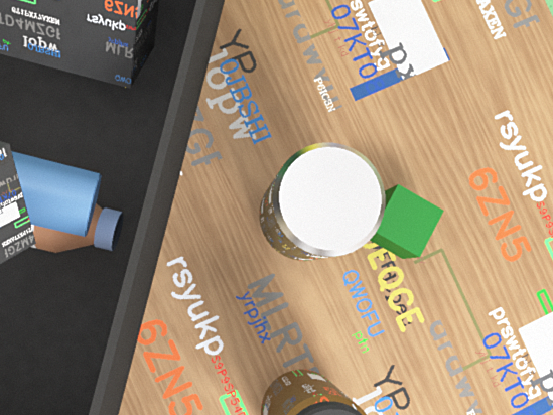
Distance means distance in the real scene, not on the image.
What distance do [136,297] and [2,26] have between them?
209 mm

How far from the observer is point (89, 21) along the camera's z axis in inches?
15.69

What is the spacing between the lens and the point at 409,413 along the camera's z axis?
471 millimetres

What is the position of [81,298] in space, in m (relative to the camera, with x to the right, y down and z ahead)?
(-0.153, 0.071, 0.450)

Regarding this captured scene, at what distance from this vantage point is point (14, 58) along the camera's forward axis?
1.531ft

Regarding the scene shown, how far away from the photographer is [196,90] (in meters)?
0.45

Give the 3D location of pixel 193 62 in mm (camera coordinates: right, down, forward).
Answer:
(-54, -94, 384)

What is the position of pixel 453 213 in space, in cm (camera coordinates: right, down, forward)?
(15.0, 0.5, 49.6)

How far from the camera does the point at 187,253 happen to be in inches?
18.38

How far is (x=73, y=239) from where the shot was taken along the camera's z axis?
0.42 meters

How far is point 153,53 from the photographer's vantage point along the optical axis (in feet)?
1.57

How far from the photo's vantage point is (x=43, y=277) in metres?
0.45

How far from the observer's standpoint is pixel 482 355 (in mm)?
484
